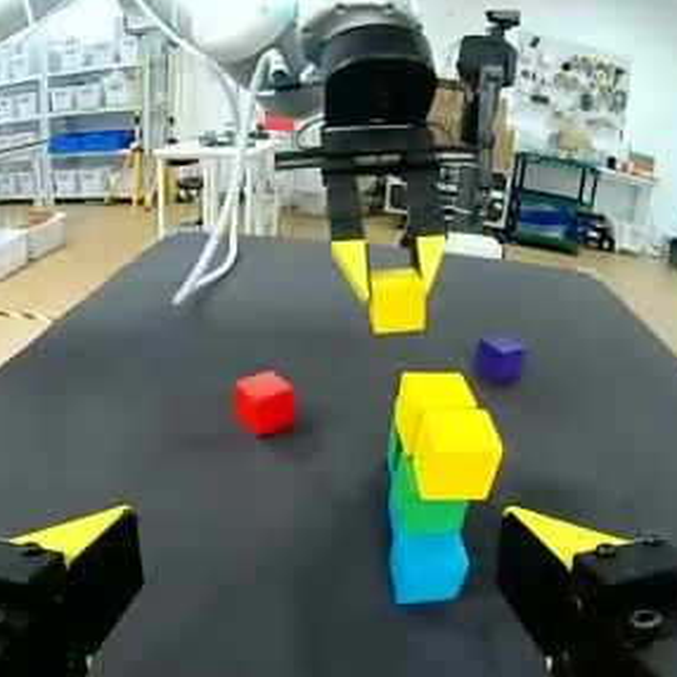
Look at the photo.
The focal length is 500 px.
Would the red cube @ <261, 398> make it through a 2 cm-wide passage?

no

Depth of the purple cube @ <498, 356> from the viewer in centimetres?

Roughly 40.6 cm from the viewpoint.

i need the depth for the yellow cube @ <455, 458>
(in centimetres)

It's about 19.5 cm away.

